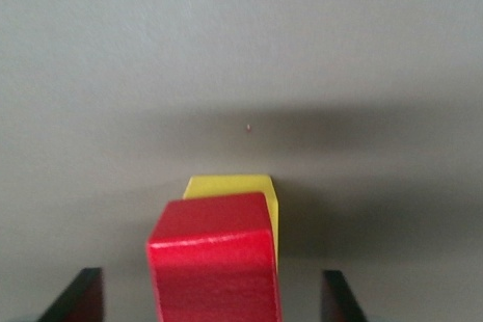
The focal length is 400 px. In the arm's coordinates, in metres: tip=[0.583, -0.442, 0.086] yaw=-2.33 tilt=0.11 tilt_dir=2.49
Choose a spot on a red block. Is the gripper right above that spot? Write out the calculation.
Red block: at (210, 244)
Where the gripper would land: (214, 266)
Offset right in the image ≈ -0.002 m
Offset up in the image ≈ 0.011 m
Image right, in the arm's axes = (cos(yaw), sin(yaw)) = (cos(-2.33), sin(-2.33)) = (-0.688, -0.725)
Image up, in the arm's axes = (-sin(yaw), cos(yaw)) = (0.725, -0.688)
Move = offset right · image right + offset up · image up = -0.002 · (-0.688, -0.725) + 0.011 · (0.725, -0.688) = (0.009, -0.006) m
Target = tip + move = (0.583, -0.442) + (0.009, -0.006) = (0.592, -0.448) m
Distance to move = √(0.009² + (-0.006)²) = 0.011 m
Lined up (within 0.02 m)? 0.011 < 0.02, so yes
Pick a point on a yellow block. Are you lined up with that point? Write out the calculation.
Yellow block: at (204, 186)
Where the gripper would land: (214, 266)
Offset right in the image ≈ -0.010 m
Offset up in the image ≈ 0.011 m
Image right, in the arm's axes = (cos(yaw), sin(yaw)) = (cos(-2.33), sin(-2.33)) = (-0.688, -0.725)
Image up, in the arm's axes = (-sin(yaw), cos(yaw)) = (0.725, -0.688)
Move = offset right · image right + offset up · image up = -0.010 · (-0.688, -0.725) + 0.011 · (0.725, -0.688) = (0.015, 0.000) m
Target = tip + move = (0.583, -0.442) + (0.015, 0.000) = (0.598, -0.442) m
Distance to move = √(0.015² + 0.000²) = 0.015 m
Lined up (within 0.02 m)? 0.015 < 0.02, so yes
